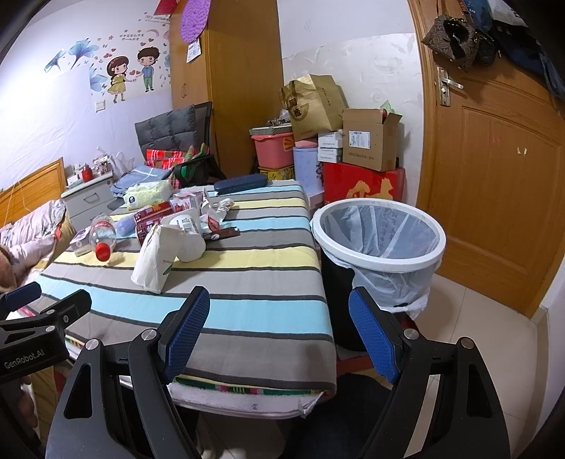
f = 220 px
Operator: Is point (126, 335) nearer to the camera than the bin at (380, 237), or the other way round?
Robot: point (126, 335)
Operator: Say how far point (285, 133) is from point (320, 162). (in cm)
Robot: about 25.7 cm
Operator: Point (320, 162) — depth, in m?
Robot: about 1.085 m
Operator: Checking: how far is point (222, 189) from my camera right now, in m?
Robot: about 0.545 m
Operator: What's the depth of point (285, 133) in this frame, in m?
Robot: about 1.111 m
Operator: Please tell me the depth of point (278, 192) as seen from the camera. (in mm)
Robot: about 527 mm
